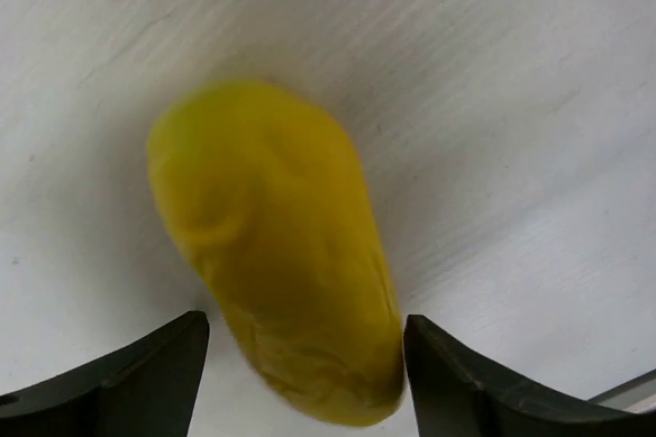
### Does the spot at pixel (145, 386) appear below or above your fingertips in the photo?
Below.

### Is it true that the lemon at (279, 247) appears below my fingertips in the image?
No.

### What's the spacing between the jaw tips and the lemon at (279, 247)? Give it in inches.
Around 2 inches.

